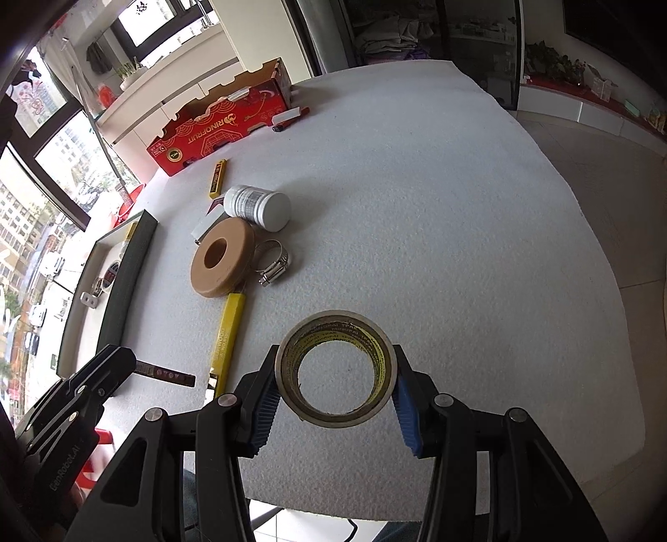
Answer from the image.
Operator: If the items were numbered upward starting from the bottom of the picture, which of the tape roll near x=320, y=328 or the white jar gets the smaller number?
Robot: The tape roll
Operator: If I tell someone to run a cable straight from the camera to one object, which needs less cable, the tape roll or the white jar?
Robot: The tape roll
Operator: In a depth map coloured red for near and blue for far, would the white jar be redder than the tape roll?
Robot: No
